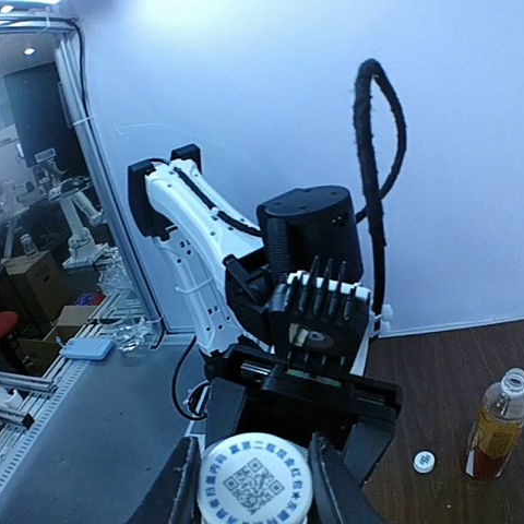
> If this photo were mirrored by mistake, on which side of the bottle located at (505, 409) would the white cap located at (255, 475) appear, left or right?
right
> A gripper starting at the camera moves straight at a fixed speed. Which of the bottle located at (505, 409) or the white cap located at (255, 475) takes less time to reach?
the white cap
> A laser rangefinder at the camera fires one pulse that strikes both the bottle located at (505, 409) and the white cap located at (255, 475). Does the reflection off the bottle located at (505, 409) come back later?
yes
> If the column index for the bottle located at (505, 409) were accidentally copied from the white cap located at (255, 475), would it be too large or too small, with columns numbered left to right?
too small
